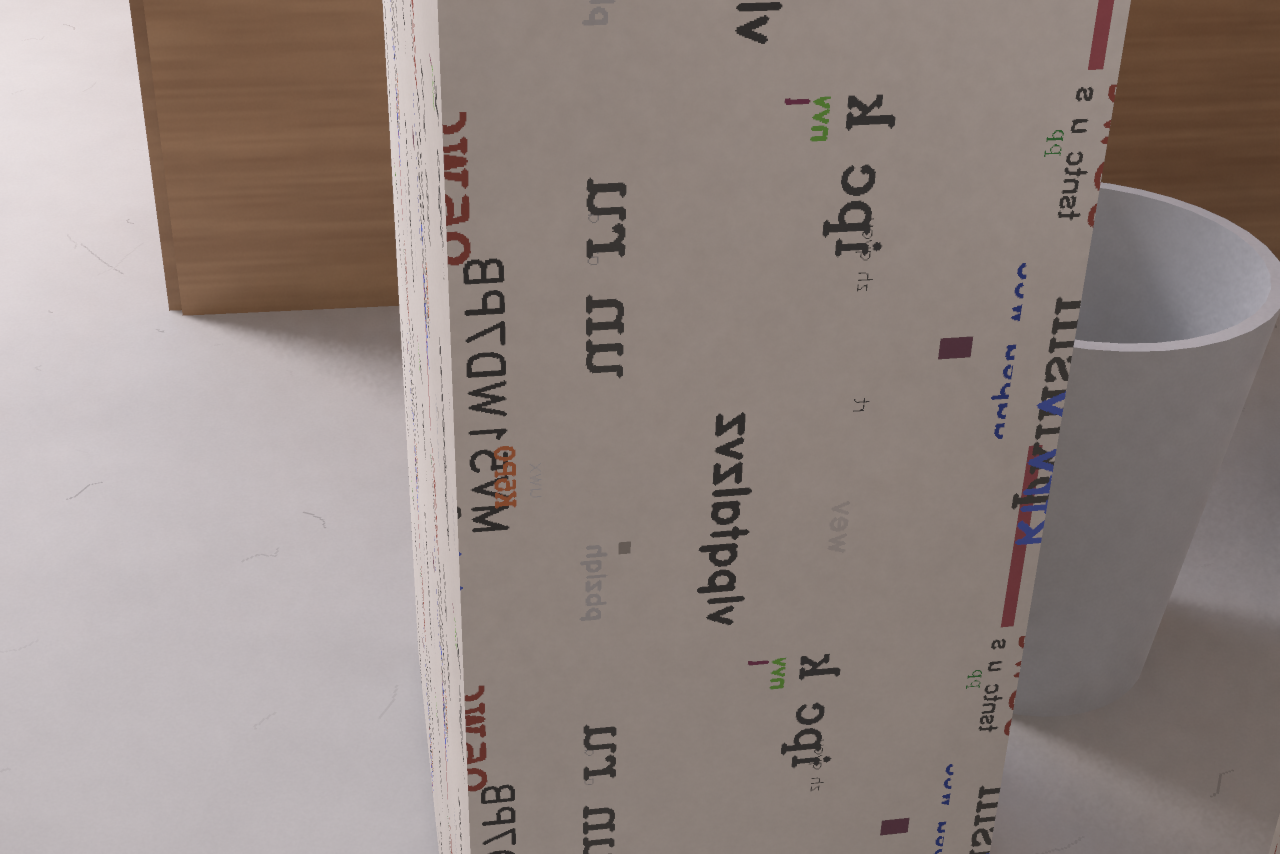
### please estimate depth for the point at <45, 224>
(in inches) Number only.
22.3

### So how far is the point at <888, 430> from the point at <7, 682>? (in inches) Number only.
10.0

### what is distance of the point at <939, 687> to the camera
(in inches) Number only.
8.0

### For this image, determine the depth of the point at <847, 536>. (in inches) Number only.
7.4

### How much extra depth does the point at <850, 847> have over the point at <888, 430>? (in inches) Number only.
1.2

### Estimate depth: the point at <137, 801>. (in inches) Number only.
13.6

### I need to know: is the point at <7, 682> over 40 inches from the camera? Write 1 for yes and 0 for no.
0

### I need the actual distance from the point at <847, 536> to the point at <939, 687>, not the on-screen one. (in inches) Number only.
1.0

